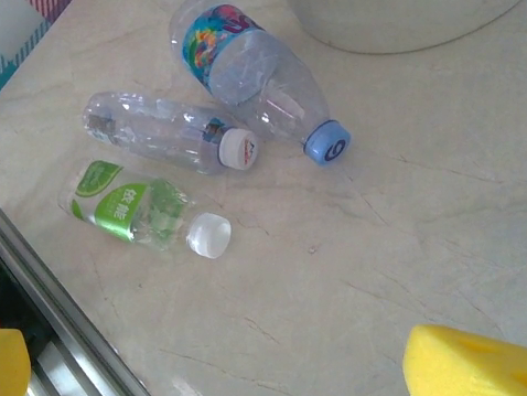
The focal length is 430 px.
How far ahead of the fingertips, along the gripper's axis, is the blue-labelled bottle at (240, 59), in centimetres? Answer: 28.0 cm ahead.
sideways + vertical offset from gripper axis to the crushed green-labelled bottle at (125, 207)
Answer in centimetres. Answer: Go 6.8 cm left and 9.4 cm down.
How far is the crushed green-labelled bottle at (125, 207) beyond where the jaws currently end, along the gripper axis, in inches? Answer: It's 9.1 in.
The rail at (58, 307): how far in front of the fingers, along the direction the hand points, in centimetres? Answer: It's 24.8 cm.
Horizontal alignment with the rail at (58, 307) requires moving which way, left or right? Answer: For the rail at (58, 307), it's left.
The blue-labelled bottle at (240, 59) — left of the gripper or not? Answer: no
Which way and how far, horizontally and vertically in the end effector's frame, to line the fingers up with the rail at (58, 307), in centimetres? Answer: The gripper should go 14.3 cm left and 21.0 cm down.
